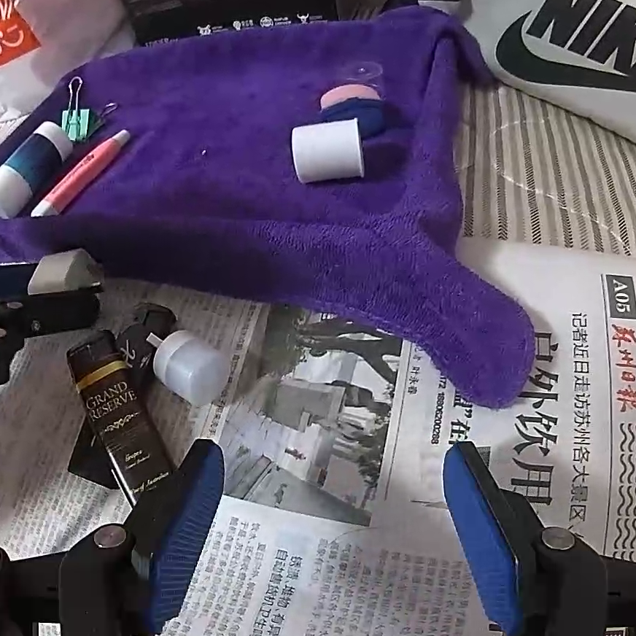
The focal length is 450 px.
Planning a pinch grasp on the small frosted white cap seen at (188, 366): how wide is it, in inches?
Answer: 1.1
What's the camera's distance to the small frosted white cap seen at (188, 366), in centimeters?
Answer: 15.2
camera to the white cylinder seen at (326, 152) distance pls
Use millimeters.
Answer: 194
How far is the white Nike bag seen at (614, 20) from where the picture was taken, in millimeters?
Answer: 155
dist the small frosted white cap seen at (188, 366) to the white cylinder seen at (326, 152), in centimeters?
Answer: 11.4
